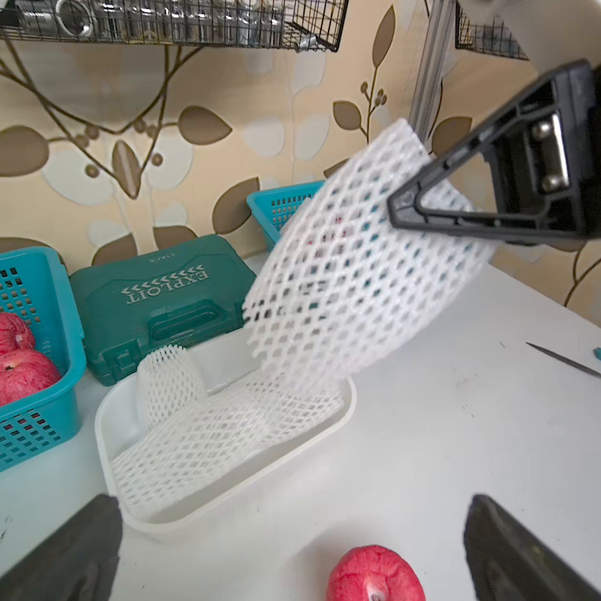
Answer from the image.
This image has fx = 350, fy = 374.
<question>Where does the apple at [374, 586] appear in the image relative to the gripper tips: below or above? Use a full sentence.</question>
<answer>The apple at [374, 586] appears below the gripper tips in the image.</answer>
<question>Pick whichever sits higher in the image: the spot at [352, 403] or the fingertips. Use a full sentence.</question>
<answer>In the image, the spot at [352, 403] appears higher than the fingertips.</answer>
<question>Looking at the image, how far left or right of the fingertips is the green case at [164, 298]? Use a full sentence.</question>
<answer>With respect to the gripper tips, the lateral displacement of the green case at [164, 298] is 17.5 cm left.</answer>
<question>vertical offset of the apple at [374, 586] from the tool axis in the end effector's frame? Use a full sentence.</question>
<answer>The up/down offset of the apple at [374, 586] from the tool axis, in the end effector's frame, is 20.0 cm down.</answer>
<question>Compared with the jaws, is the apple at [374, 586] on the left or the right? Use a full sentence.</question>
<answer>With the gripper as reference, the apple at [374, 586] sits to the right.</answer>
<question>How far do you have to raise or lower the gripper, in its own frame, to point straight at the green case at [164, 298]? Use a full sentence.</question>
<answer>The up/down move of the end effector in its own frame that lines it up with the green case at [164, 298] is 11.1 cm down.</answer>
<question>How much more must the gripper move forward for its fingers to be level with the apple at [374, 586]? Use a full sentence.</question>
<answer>The fingertips would draw level with the apple at [374, 586] after a forward move of 8.5 cm.</answer>
